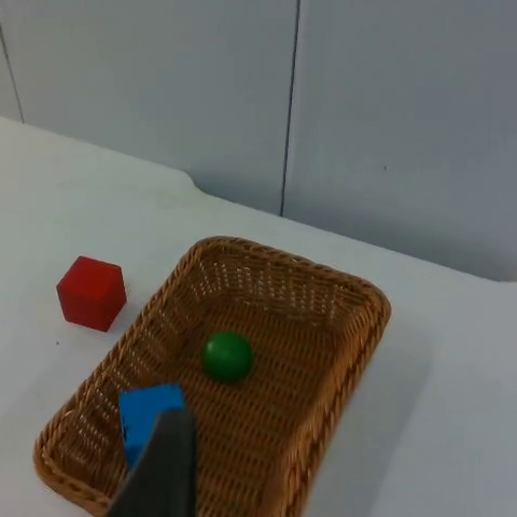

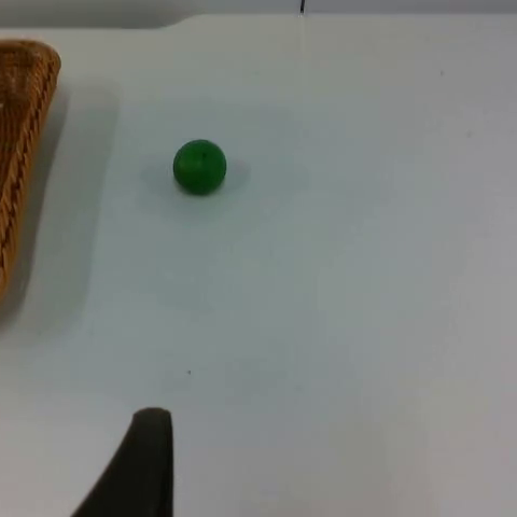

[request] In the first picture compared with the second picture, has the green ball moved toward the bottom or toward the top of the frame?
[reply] toward the bottom
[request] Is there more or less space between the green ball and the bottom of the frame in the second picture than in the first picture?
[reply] more
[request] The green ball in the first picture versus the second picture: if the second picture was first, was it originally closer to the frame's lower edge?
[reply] no
